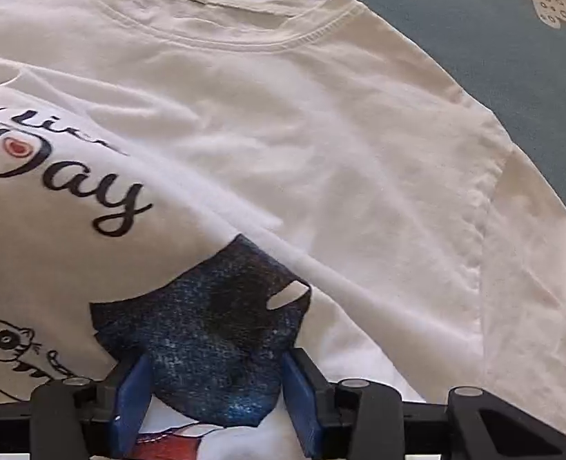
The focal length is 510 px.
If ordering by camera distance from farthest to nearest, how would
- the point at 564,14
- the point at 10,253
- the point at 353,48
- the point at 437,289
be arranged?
1. the point at 564,14
2. the point at 353,48
3. the point at 437,289
4. the point at 10,253

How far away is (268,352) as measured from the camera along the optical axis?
0.148 m

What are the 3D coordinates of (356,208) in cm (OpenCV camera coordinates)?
(3.6, -1.0, 25.1)

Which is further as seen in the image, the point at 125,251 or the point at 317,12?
the point at 317,12

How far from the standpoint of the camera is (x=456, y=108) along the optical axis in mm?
297

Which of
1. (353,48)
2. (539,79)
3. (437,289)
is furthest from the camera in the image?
(539,79)

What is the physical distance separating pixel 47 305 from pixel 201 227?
0.163ft

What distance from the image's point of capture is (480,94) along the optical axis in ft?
1.021

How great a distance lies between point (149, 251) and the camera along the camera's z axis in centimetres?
13.9

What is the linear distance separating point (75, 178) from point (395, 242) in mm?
162

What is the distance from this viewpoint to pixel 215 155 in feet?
0.815

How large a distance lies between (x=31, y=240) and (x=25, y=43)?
19.0cm

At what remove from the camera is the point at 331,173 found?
0.257m

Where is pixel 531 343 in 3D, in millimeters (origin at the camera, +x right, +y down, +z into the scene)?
(130, 57, 241)

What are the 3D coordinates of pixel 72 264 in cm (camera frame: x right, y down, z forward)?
(-5.5, 0.9, 12.7)

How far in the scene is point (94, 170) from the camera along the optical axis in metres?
0.137

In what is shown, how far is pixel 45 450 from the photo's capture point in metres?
0.069

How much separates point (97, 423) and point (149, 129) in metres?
0.182

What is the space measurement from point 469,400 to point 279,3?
0.923ft

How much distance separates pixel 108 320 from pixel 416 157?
7.78 inches

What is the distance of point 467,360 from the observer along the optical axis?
229mm

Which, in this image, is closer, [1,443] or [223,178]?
[1,443]

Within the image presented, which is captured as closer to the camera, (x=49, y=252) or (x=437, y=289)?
(x=49, y=252)
